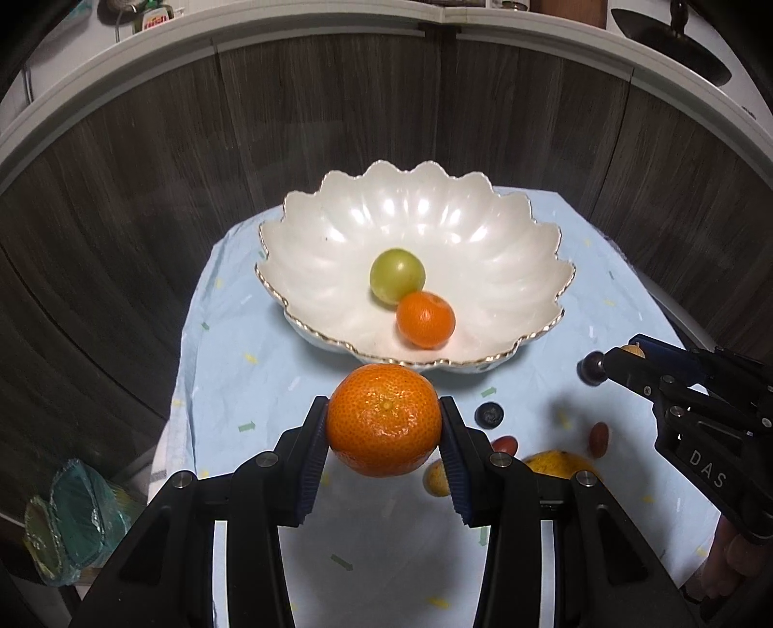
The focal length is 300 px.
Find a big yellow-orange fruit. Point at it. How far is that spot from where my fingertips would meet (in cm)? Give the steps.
Where the fingertips would meet: at (382, 406), depth ≈ 13.1 cm
Big yellow-orange fruit: at (382, 410), depth ≈ 9.6 cm
Forward = object depth − fingertip depth = 9.6 − 13.1 = -3.5 cm
Right of the fingertips ≈ 0.0 cm
Down from the fingertips ≈ -0.8 cm
Total distance = √(forward² + right² + down²) = √((-3.5)² + 0.0² + (-0.8)²) = 3.6 cm
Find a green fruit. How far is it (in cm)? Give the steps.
Location: (398, 276)
Opposite edges: (371, 289), (419, 260)
Size in the image = √((419 − 371)² + (289 − 260)²) = 56 px
Actual size ≈ 4.6 cm
Distance = focal length × actual size ÷ size in the image = 300 × 4.6 ÷ 56 = 24.6 cm
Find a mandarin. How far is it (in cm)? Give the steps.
Location: (425, 317)
Opposite edges: (399, 302), (450, 336)
Size in the image = √((450 − 399)² + (336 − 302)²) = 61 px
Actual size ≈ 4.6 cm
Distance = focal length × actual size ÷ size in the image = 300 × 4.6 ÷ 61 = 22.6 cm
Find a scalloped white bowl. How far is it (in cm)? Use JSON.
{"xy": [487, 256], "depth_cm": 30.7}
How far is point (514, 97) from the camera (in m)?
0.380
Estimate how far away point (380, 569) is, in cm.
14.4
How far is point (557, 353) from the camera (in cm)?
24.0
